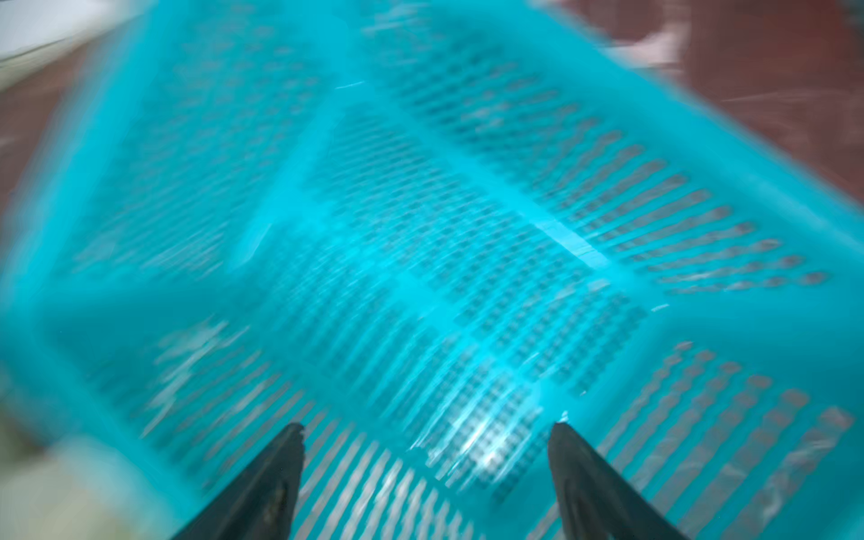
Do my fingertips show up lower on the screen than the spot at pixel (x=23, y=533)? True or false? False.
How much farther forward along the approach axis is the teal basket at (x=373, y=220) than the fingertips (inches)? 6.4 in forward.
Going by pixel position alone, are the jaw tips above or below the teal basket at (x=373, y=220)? Below.
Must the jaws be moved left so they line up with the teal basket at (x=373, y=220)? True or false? True.
